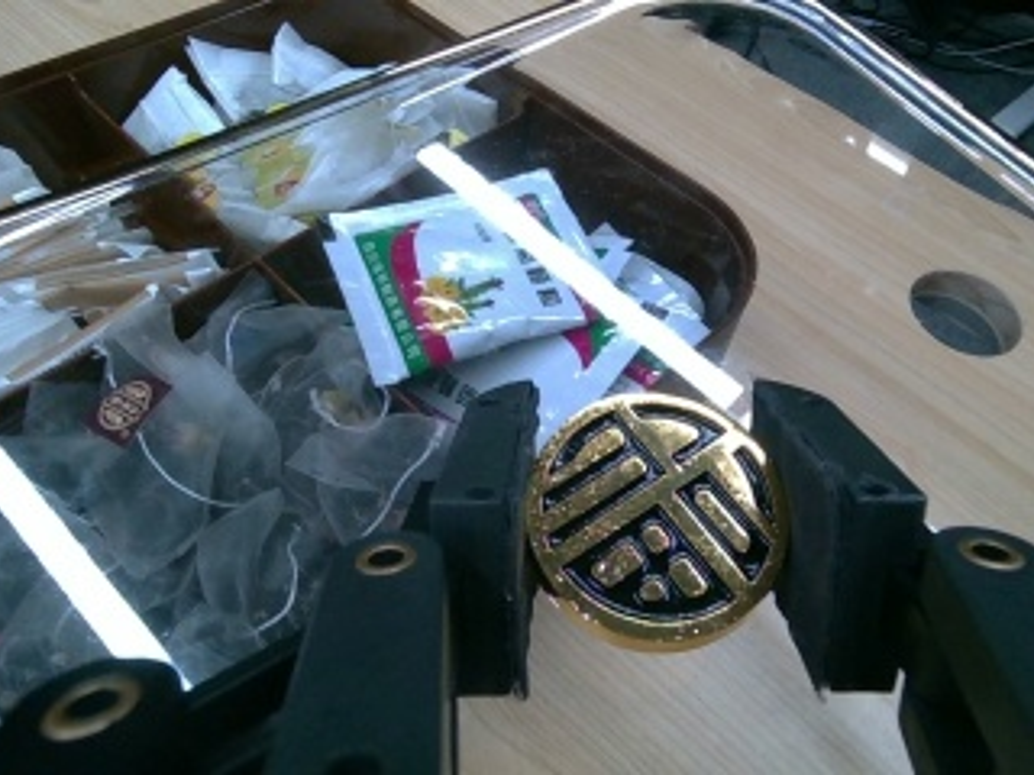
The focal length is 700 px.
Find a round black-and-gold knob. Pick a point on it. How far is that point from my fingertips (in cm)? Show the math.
Where the fingertips would meet: at (638, 441), depth ≈ 11.2 cm
Round black-and-gold knob: at (654, 515), depth ≈ 8.7 cm
Forward = object depth - fingertip depth = 8.7 - 11.2 = -2.5 cm
Right of the fingertips ≈ 0.0 cm
Down from the fingertips ≈ 0.7 cm
Total distance = √(forward² + right² + down²) = √((-2.5)² + 0.0² + 0.7²) = 2.6 cm
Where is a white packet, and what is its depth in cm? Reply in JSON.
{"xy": [450, 295], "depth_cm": 21.6}
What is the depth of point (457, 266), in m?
0.224
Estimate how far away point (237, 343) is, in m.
0.203
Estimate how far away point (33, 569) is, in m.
0.167
